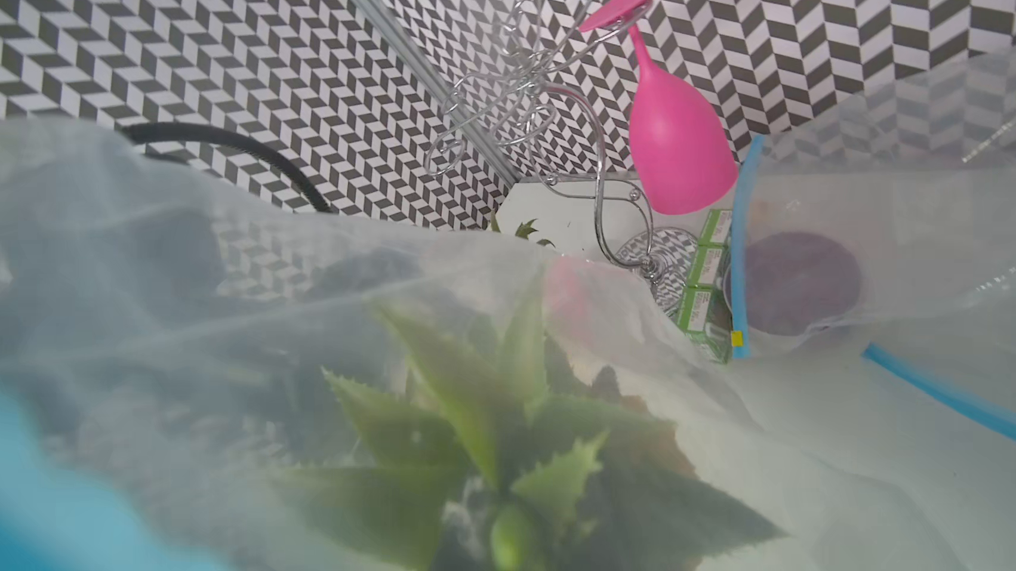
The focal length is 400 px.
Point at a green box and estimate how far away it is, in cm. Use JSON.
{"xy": [705, 271], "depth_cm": 42.8}
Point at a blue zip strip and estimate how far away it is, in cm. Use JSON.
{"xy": [741, 351], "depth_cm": 36.7}
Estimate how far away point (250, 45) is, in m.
0.644
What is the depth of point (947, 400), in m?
0.285
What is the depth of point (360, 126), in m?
0.765
